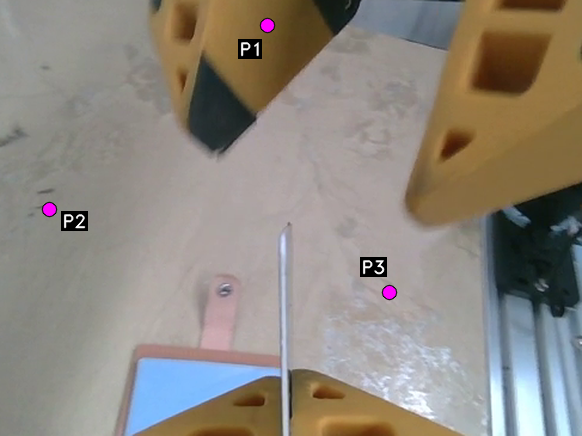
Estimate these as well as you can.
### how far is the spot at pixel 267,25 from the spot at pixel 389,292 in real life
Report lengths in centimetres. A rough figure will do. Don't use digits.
Twenty-nine centimetres

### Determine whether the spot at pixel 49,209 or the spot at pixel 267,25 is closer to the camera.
The spot at pixel 267,25

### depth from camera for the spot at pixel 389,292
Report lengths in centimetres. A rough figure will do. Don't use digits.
Thirty-eight centimetres

